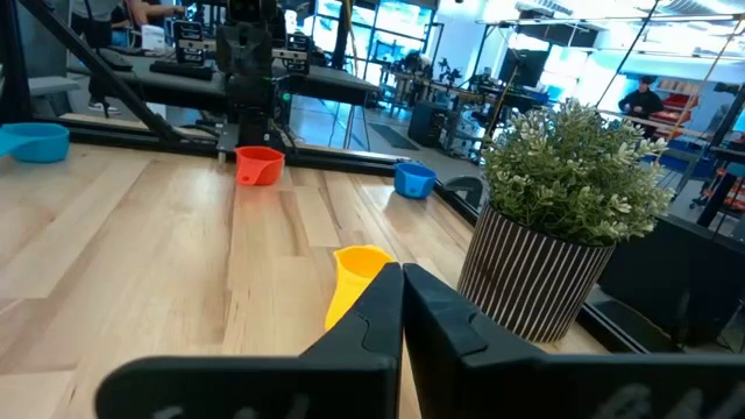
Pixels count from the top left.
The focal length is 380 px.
The approach-axis offset between the TCP and the striped pot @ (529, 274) is 22 cm.
The forward offset of the yellow cup from the gripper's fingertips along the gripper's axis is 28 cm.
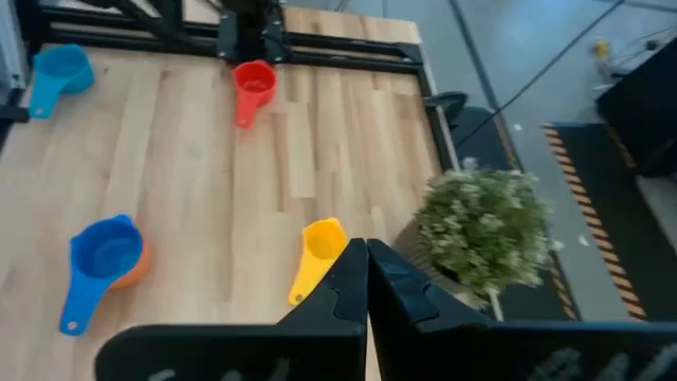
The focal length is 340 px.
The approach-axis offset between the TCP and the yellow handle is 38 cm.
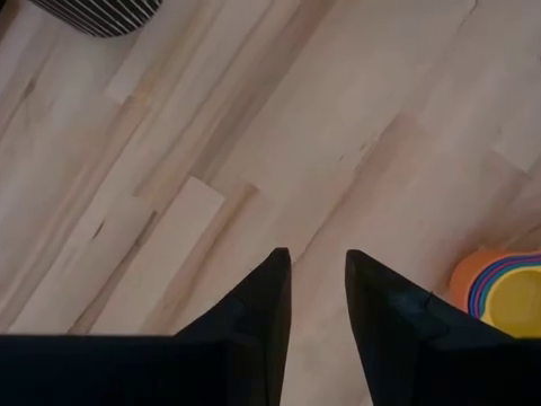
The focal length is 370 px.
The approach-axis offset between the TCP and the striped pot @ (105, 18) is 26 cm.
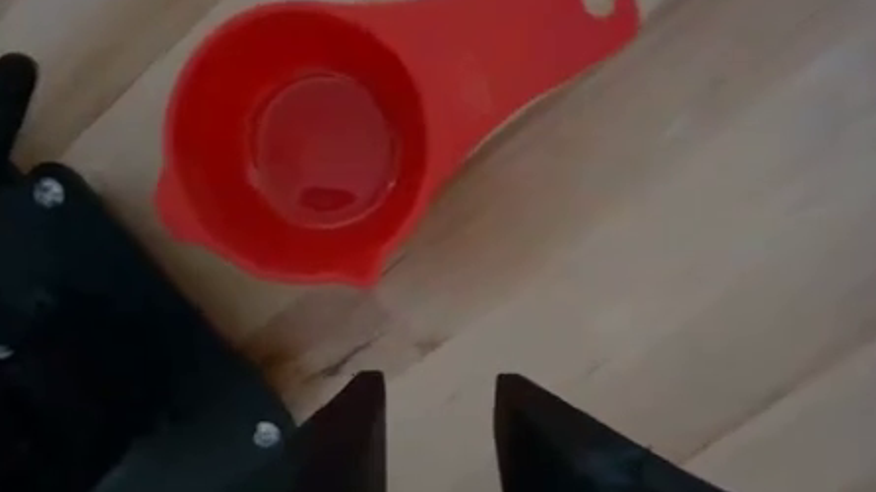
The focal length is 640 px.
The approach-axis offset between the TCP and the red measuring cup is 12 cm.
